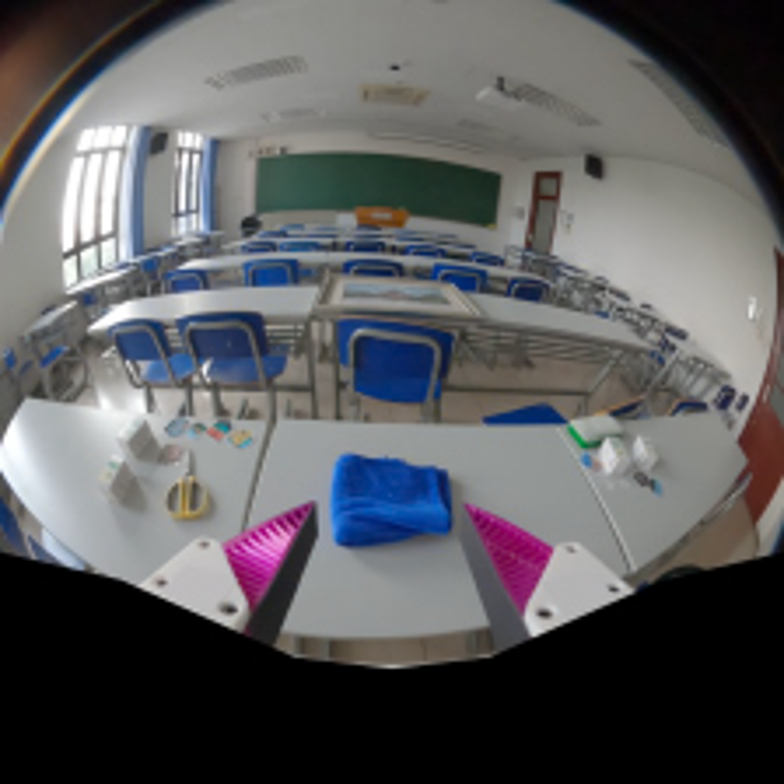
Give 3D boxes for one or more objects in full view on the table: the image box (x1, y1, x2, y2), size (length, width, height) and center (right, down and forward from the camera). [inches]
blue towel: [332, 455, 452, 546]; [6.7, 5.2, 1.9]; [0.1, 6.0, 16.5] in

